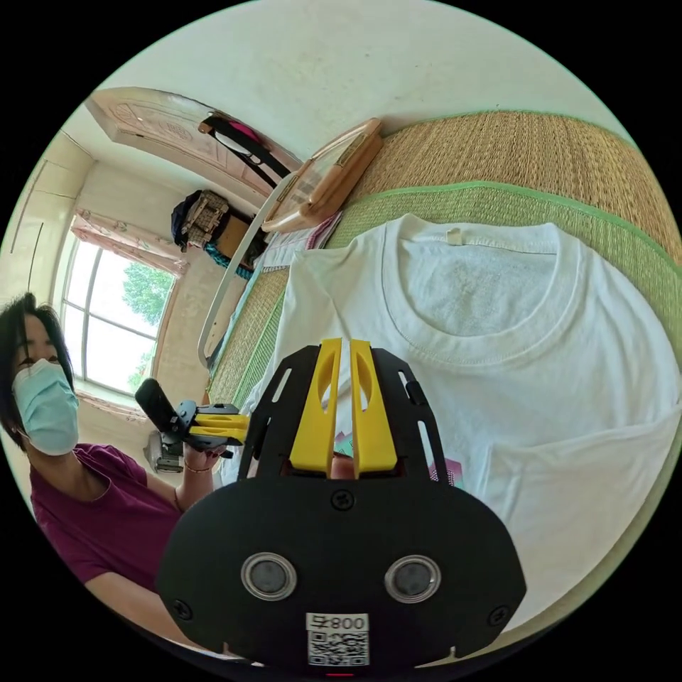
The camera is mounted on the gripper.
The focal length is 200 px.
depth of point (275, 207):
51.5 cm.
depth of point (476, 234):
14.5 cm.
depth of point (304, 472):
5.8 cm.
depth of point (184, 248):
146.1 cm.
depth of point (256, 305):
51.9 cm.
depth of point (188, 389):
261.5 cm.
